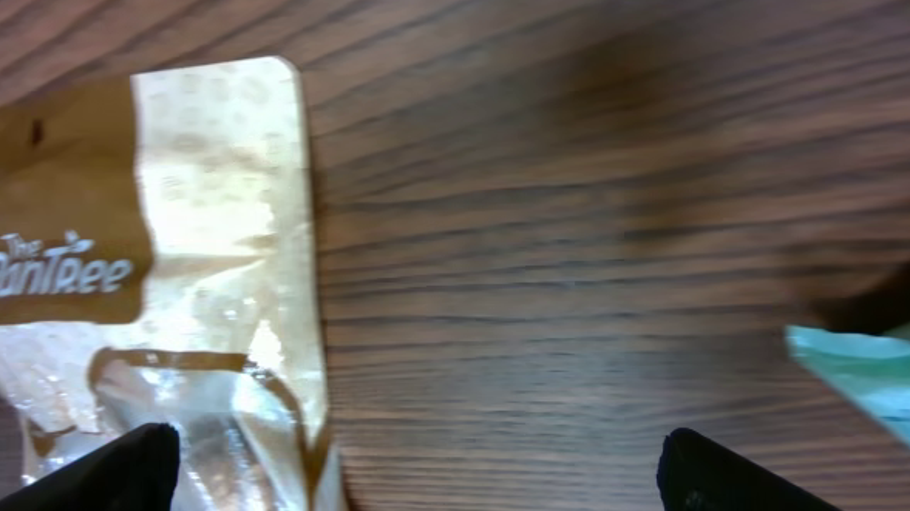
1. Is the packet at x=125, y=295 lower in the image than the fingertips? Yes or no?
no
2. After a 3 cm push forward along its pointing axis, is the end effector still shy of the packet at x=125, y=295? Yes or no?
yes
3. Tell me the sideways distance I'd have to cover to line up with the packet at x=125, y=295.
left: 8.4 cm
